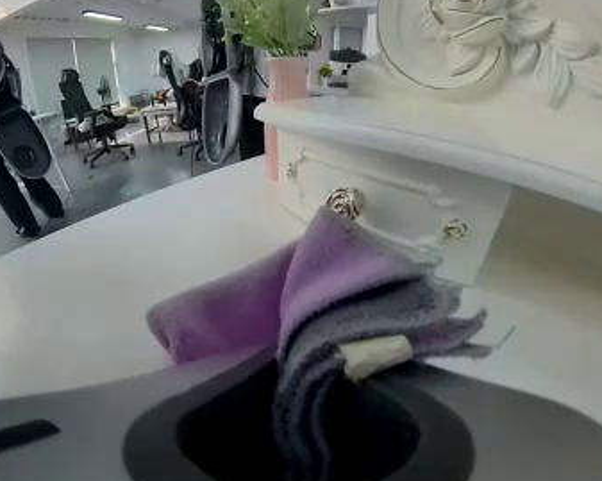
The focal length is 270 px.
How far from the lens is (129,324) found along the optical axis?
13.8cm

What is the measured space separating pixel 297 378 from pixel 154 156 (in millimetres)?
3329

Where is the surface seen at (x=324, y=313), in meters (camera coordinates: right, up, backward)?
(0.008, -0.024, -0.088)

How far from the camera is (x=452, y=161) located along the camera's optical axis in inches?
4.48

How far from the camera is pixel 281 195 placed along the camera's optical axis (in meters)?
0.237

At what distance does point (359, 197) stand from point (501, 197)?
81 millimetres

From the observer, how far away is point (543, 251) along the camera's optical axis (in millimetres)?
185

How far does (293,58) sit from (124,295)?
0.811 feet

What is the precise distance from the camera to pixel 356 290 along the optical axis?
87 mm

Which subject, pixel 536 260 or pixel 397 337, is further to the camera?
pixel 536 260

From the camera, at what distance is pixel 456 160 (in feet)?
0.369

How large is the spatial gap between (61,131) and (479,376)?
15.200 feet

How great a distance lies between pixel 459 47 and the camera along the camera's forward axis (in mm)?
168

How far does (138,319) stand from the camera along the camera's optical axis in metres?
0.142

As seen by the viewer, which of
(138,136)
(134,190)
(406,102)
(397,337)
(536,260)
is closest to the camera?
(397,337)

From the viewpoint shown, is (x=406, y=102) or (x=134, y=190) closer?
(x=406, y=102)

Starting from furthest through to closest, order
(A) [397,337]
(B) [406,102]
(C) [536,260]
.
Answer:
(B) [406,102], (C) [536,260], (A) [397,337]

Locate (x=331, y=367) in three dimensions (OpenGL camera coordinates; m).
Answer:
(0.009, -0.039, -0.079)

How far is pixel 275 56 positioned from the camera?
0.232 metres

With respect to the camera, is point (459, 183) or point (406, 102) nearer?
point (459, 183)

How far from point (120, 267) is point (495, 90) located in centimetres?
32.4

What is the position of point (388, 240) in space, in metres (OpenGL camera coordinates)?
(0.056, 0.000, -0.167)

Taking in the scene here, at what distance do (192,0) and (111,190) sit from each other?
129.57 inches
